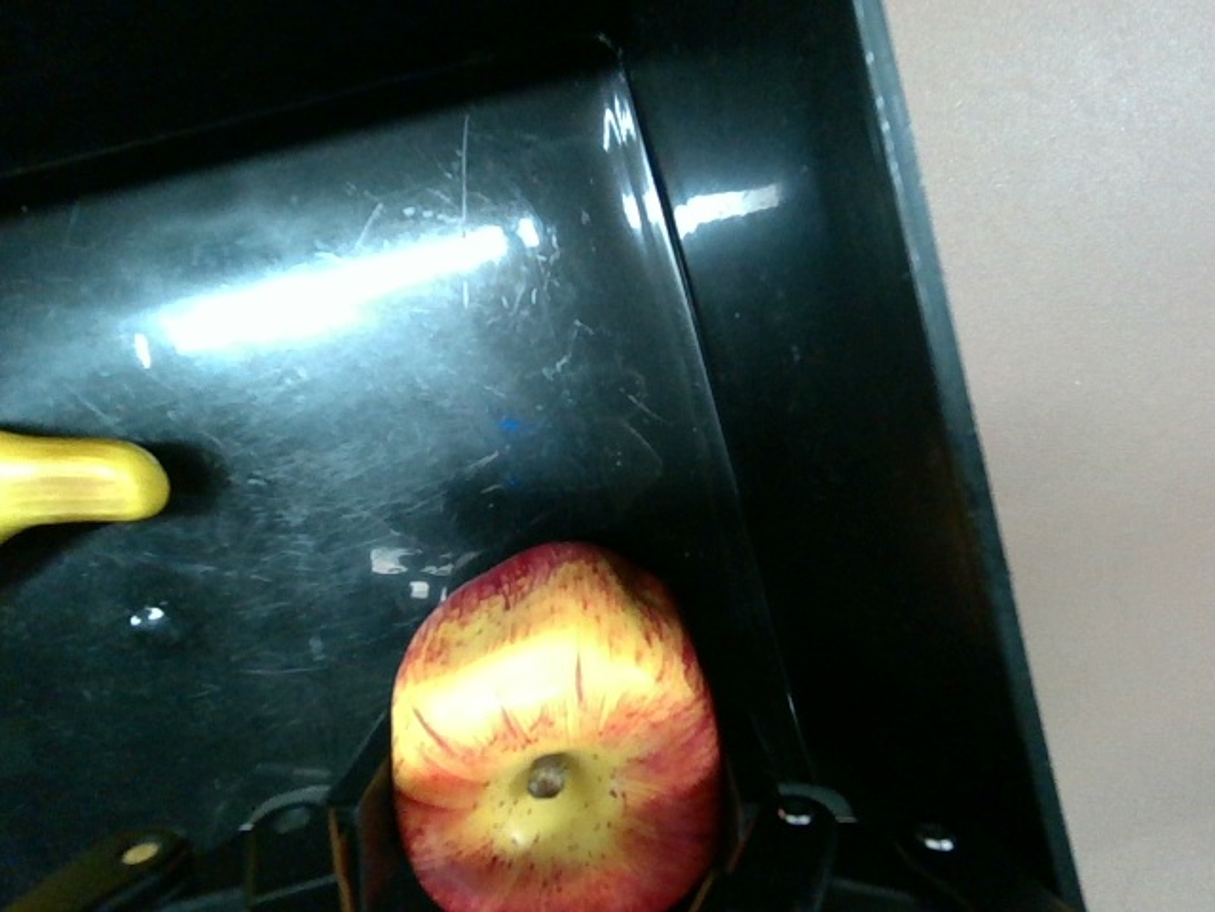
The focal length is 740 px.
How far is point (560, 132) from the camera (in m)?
0.179
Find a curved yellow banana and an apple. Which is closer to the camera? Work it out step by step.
Curved yellow banana: pixel (57, 479), depth ≈ 15.1 cm
Apple: pixel (559, 749), depth ≈ 12.7 cm
Compare the depths: 12.7 < 15.1
Closer to the camera: apple
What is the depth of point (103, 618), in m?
0.178
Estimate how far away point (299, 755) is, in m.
0.187
